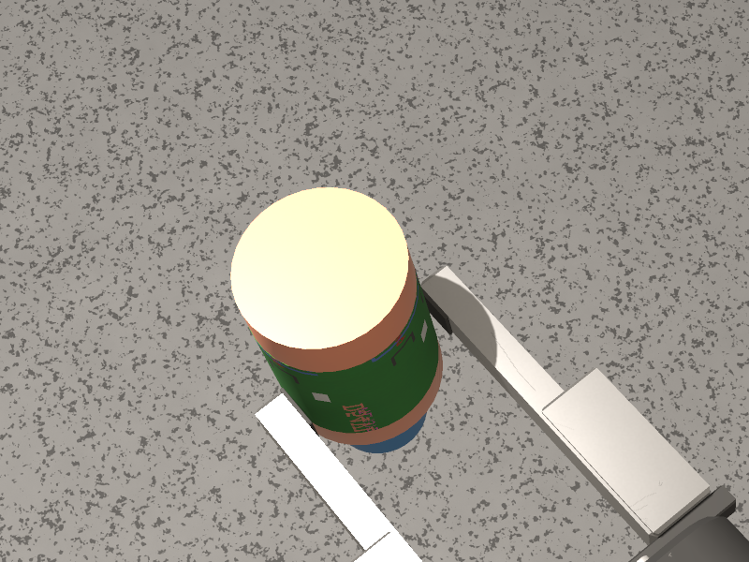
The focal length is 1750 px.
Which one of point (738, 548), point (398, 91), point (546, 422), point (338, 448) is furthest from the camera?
point (398, 91)

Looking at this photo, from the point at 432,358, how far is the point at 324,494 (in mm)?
51

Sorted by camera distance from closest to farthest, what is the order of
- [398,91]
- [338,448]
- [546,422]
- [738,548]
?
[738,548], [546,422], [338,448], [398,91]

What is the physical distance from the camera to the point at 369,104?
5.483 ft

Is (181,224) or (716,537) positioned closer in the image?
(716,537)

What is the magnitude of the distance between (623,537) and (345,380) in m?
1.061

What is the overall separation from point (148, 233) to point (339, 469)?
114.7 centimetres

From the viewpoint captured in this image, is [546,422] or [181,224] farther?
[181,224]

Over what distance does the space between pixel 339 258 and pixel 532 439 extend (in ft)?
3.559

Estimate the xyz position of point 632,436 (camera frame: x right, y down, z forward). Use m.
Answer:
(0.070, 0.042, 0.472)

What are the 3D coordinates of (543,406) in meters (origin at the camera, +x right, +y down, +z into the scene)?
(0.046, 0.034, 0.481)

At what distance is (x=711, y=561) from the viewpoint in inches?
17.36

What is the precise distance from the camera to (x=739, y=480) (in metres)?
1.513

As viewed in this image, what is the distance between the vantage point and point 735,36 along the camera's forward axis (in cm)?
170.9

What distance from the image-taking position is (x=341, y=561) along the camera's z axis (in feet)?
4.848

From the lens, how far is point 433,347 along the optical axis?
499 millimetres

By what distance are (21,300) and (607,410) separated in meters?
1.167

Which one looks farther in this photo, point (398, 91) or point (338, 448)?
point (398, 91)

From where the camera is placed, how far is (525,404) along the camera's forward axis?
48.6 centimetres

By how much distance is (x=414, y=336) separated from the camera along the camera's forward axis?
18.75 inches

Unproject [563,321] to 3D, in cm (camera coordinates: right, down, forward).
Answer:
(17.0, 3.7, 157.6)

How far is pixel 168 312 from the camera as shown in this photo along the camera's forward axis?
157.5 centimetres

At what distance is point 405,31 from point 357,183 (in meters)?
0.175
